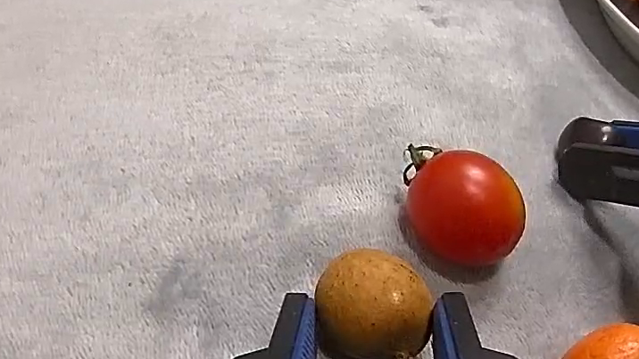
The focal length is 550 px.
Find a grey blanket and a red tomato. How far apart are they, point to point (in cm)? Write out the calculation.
Grey blanket: at (20, 158), depth ≈ 13.4 cm
Red tomato: at (462, 201), depth ≈ 13.9 cm
Offset in the image plane ≈ 12.5 cm
Depth offset = 13.9 − 13.4 = 0.5 cm
Total distance = √(offset in the image plane² + depth offset²) = √(12.5² + 0.5²) = 12.5 cm
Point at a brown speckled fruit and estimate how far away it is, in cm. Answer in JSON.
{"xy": [373, 302], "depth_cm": 11.3}
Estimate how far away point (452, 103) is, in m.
0.201
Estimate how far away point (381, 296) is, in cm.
11.4
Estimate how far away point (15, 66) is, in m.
0.154
